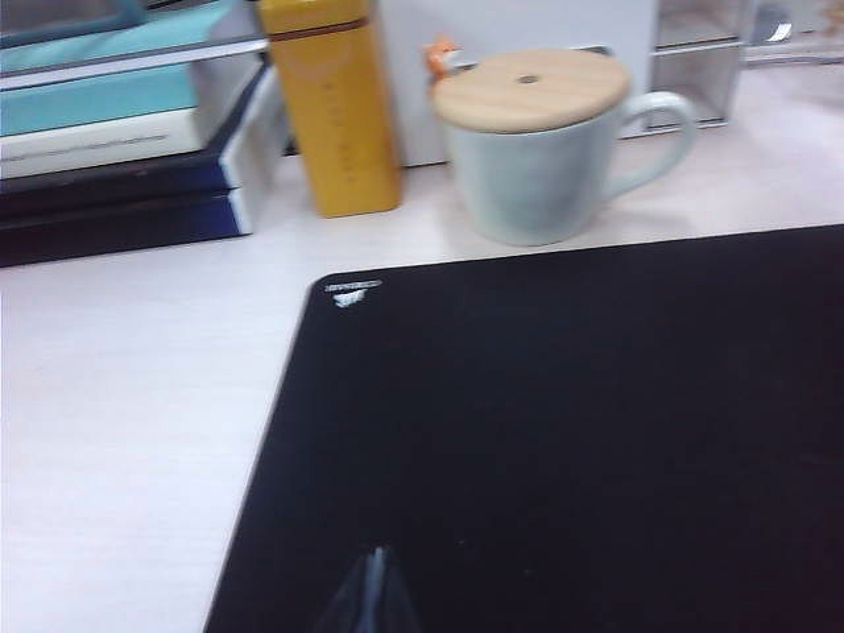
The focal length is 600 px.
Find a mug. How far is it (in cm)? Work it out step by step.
Location: (532, 187)
Edge pixels: (458, 188), (684, 156)
Apparent span = √((684 - 458)² + (188 - 156)²) = 228 px
Physical span ≈ 12.1 cm
Distance from the camera = focal length × physical span / apparent span = 600 × 12.1 / 228 = 31.8 cm
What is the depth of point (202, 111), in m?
0.39
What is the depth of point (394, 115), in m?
0.41
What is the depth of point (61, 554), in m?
0.23
